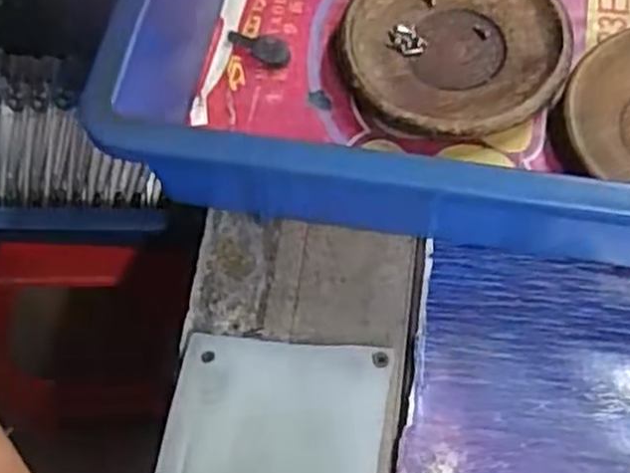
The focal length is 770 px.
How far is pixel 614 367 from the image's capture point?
339 millimetres

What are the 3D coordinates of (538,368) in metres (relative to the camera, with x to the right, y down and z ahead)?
(0.103, 0.061, 0.342)

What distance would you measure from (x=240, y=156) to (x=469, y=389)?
143 millimetres

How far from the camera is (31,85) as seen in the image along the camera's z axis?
52.1 centimetres

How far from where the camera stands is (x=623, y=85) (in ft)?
1.279

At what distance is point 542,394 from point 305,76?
20.3 cm

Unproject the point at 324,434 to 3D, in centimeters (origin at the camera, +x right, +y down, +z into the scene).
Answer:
(0.5, 8.6, 32.7)

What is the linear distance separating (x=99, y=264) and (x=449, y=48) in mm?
332

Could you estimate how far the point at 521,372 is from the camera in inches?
13.45

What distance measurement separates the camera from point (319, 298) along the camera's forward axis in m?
0.366

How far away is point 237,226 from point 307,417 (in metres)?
0.105

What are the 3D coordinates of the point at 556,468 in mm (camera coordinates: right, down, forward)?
(107, 102, 322)

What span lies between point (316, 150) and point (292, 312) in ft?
0.298

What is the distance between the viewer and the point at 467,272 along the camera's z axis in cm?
36.6

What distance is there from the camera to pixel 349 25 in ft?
1.331

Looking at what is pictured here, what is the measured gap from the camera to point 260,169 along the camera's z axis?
1.027 feet

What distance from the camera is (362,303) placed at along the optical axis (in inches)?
14.30

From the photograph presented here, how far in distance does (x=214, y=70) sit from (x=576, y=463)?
0.265m
